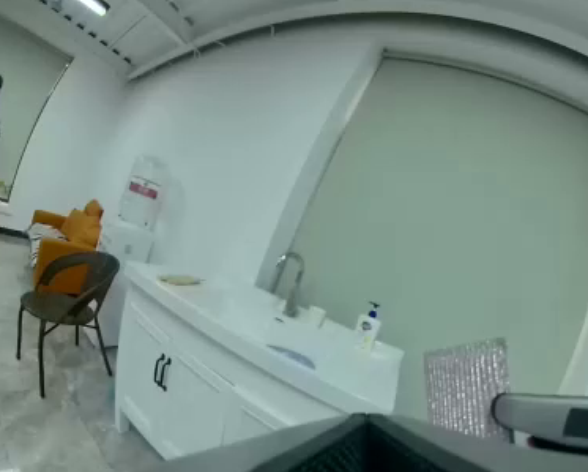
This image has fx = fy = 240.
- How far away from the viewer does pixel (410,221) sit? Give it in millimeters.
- 1068 millimeters
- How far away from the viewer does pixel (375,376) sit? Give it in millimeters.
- 556 millimeters
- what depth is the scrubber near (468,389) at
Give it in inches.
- 5.0 inches
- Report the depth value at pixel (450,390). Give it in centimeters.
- 13.9 centimeters
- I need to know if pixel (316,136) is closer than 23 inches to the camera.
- No
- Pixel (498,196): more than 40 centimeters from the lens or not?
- Yes
